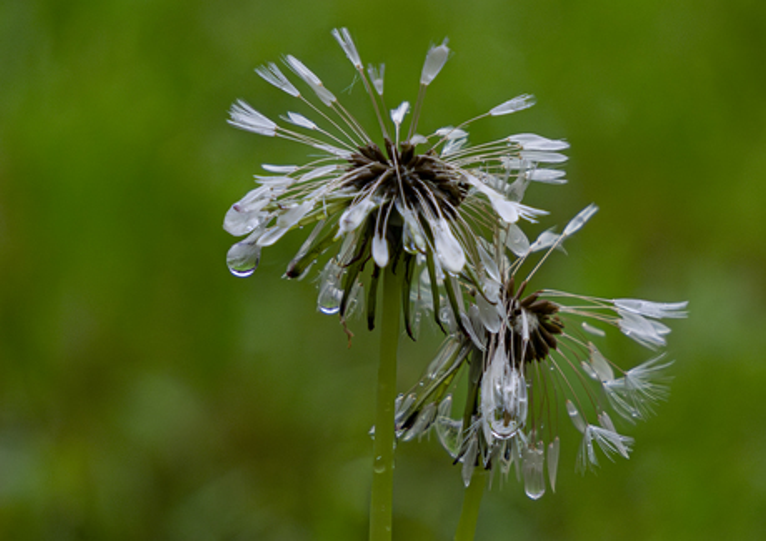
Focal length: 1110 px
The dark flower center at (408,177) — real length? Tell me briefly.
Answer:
Around 1.4 centimeters long.
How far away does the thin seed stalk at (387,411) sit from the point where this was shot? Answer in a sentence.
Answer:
The depth is 11.9 centimeters.
